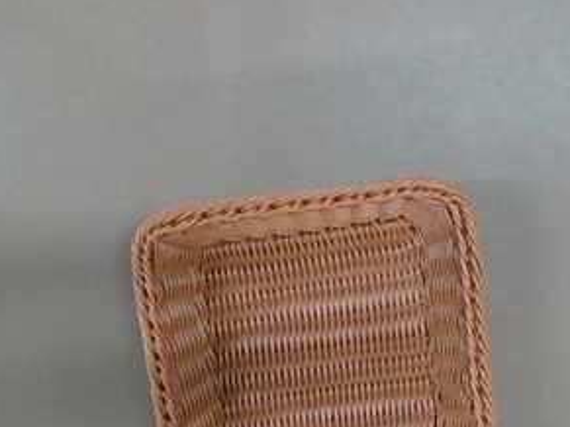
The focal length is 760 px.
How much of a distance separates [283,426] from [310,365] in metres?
0.053

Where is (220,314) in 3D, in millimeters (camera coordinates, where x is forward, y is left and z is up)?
(595, 49, -79)

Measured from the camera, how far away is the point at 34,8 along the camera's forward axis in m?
0.603

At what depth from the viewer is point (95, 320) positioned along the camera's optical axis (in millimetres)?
615

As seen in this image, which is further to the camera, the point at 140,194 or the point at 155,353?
the point at 140,194

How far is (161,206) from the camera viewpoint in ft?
1.975

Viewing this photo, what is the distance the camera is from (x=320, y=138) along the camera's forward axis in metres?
0.584

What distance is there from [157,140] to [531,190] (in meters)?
0.290

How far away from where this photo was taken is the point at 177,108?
23.43 inches

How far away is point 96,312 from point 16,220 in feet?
0.310

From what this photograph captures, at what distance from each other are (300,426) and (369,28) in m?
0.311

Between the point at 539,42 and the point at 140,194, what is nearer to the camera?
the point at 539,42

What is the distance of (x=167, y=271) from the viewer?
1.857ft

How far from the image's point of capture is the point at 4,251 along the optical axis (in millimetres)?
619

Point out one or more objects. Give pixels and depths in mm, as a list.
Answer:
- basket [308, 200]: 529 mm

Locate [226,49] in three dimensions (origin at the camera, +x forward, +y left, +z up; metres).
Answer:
(0.587, 0.043, 0.123)

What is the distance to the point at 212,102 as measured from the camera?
1.941 ft
